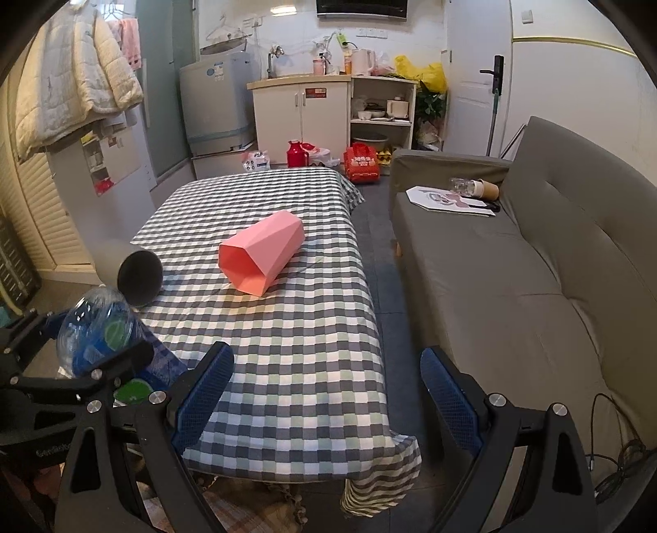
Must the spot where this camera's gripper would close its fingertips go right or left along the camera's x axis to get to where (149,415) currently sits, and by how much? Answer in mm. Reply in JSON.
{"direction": "left", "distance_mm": 59}

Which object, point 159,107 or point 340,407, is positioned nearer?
point 340,407

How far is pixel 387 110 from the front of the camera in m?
1.636

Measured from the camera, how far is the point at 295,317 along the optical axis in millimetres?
243

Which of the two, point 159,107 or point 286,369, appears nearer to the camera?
point 286,369

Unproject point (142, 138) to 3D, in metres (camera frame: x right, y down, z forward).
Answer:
(-1.188, -0.877, 1.111)

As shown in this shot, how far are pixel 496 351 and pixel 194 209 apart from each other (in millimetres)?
672

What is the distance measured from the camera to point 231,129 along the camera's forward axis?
1.570m

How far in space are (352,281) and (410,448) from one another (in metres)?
0.182

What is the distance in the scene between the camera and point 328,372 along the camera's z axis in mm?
198

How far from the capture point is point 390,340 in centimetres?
80.5

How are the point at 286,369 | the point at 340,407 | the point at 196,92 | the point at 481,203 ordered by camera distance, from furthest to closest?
the point at 196,92
the point at 481,203
the point at 286,369
the point at 340,407

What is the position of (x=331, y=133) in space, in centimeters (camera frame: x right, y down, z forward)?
(2.2, -104.8, 166.8)

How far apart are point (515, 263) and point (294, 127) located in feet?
5.544

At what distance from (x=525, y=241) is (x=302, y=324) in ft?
2.907

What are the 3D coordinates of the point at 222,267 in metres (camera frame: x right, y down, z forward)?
(-0.118, -0.009, 0.265)

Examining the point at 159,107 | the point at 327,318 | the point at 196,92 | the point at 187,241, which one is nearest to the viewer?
the point at 327,318

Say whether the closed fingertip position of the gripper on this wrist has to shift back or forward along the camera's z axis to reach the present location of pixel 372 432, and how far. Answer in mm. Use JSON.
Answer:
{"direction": "forward", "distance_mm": 31}

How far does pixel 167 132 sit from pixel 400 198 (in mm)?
1720

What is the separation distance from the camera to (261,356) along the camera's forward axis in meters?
0.213

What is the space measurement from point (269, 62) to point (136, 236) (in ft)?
6.751

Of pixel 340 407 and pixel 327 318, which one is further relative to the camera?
pixel 327 318

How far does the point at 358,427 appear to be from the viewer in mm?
164

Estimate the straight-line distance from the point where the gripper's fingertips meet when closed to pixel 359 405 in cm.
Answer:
8.3

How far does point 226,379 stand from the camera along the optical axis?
0.331ft

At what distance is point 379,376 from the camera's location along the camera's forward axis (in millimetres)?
199

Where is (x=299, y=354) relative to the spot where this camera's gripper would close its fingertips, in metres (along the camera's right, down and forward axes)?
(-0.026, 0.033, 0.085)
